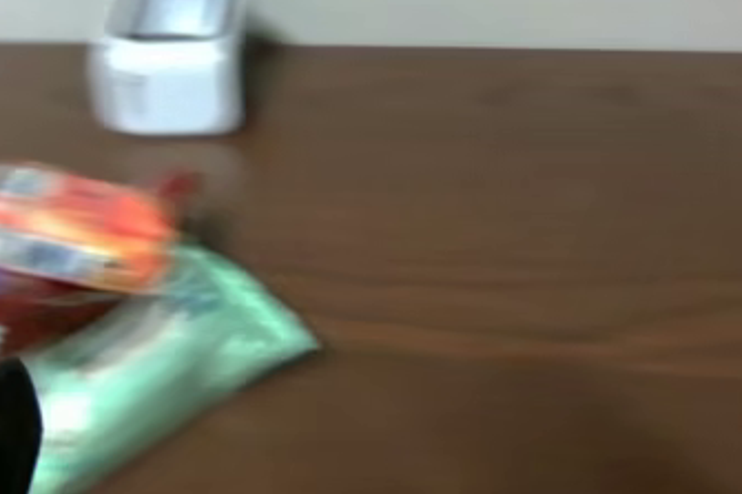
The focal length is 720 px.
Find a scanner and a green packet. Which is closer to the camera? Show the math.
Scanner: at (171, 47), depth ≈ 46.4 cm
Green packet: at (158, 364), depth ≈ 27.2 cm
Comparison: 27.2 < 46.4
Answer: green packet
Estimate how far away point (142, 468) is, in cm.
27.3
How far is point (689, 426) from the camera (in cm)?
27.9
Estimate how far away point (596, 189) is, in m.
0.419
